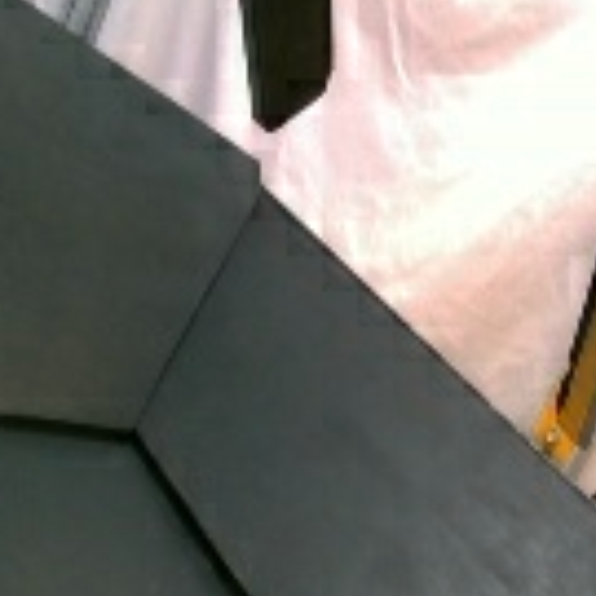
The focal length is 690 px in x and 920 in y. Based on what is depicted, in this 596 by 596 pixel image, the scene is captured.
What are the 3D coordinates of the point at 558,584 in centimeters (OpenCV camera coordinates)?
(16.1, 13.3, 40.4)

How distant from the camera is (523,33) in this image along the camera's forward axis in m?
0.660

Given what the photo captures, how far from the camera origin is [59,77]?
488 millimetres

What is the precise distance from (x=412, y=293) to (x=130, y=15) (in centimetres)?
55.0

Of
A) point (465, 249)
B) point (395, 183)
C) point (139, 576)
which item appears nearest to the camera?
point (139, 576)

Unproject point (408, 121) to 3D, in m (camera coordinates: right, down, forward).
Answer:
(0.114, -0.135, 0.711)

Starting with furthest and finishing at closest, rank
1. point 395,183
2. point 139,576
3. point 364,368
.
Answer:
1. point 395,183
2. point 364,368
3. point 139,576

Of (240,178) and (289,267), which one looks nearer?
(289,267)

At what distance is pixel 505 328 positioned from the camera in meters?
0.583

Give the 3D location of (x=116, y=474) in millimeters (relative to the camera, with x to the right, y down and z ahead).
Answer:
(-116, 87, 460)

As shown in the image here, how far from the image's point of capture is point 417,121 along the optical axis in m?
0.704

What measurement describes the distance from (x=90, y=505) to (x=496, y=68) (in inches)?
18.81

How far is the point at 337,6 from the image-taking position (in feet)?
2.592

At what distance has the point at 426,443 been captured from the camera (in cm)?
47.3

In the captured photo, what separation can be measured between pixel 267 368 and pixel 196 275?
88 mm

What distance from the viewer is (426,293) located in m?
0.625

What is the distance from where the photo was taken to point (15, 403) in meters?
0.429

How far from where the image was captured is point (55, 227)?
1.537ft

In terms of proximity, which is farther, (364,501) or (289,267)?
(289,267)

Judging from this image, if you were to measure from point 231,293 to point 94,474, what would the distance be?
17.1cm

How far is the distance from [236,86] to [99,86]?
34.3 cm

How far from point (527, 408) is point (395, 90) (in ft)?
0.981

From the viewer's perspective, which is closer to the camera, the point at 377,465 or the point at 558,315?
the point at 377,465
